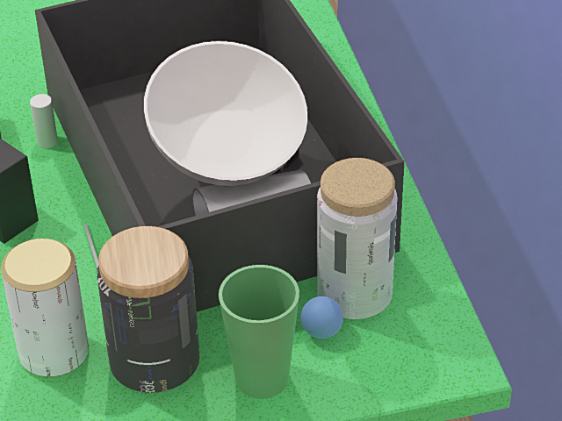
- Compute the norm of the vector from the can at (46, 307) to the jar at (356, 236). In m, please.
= 0.3
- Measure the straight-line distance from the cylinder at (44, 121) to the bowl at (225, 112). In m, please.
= 0.2
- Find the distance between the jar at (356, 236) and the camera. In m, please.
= 1.3
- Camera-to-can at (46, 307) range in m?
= 1.3
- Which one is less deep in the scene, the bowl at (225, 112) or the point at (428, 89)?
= bowl at (225, 112)
